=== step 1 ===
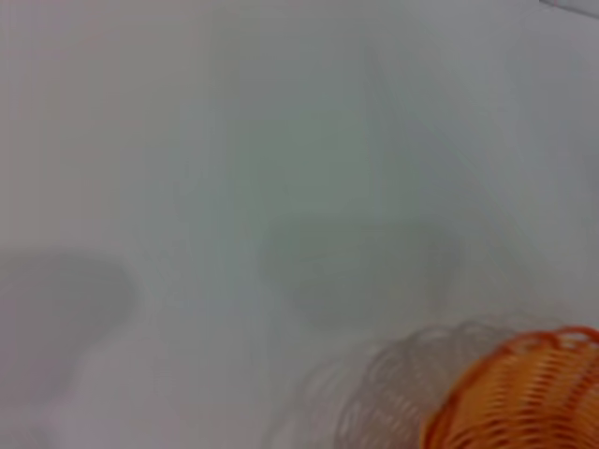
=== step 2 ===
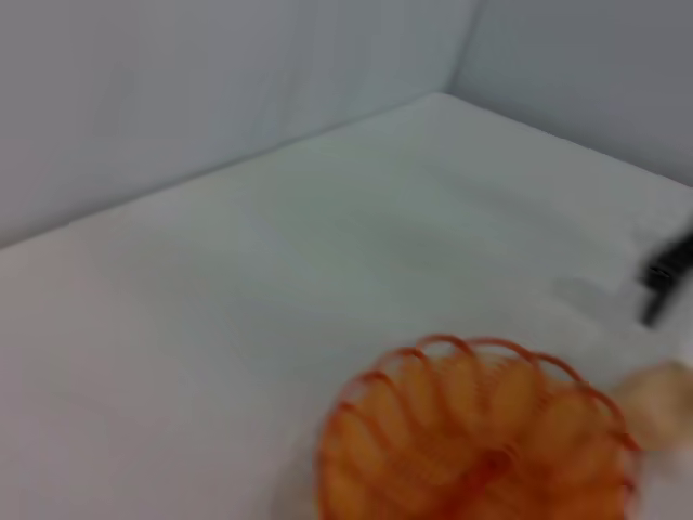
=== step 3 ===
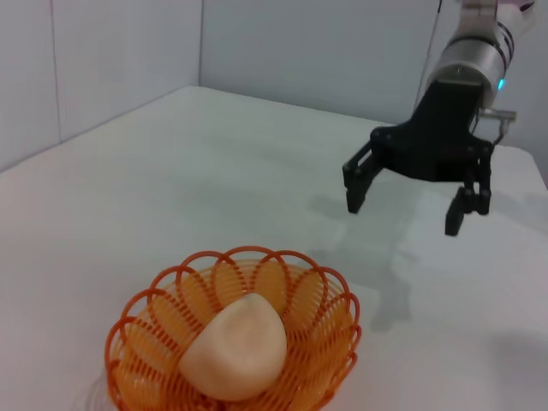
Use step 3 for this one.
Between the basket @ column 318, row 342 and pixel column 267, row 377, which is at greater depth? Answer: The basket @ column 318, row 342
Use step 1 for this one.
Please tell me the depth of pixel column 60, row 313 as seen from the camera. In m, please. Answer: 0.175 meters
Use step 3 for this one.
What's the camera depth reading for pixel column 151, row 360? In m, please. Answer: 0.287 meters
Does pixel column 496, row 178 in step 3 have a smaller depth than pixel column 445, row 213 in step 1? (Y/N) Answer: N
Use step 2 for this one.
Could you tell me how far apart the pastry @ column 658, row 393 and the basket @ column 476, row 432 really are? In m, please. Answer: 0.129 meters
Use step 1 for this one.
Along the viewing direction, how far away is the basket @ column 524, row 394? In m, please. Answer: 0.231 meters
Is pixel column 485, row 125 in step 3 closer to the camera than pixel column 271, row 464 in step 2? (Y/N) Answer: N
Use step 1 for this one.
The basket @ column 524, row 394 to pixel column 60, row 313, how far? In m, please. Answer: 0.178 meters
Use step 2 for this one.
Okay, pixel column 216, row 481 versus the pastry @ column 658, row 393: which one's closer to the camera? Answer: Pixel column 216, row 481
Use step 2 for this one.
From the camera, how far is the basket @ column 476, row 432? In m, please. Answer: 0.334 meters
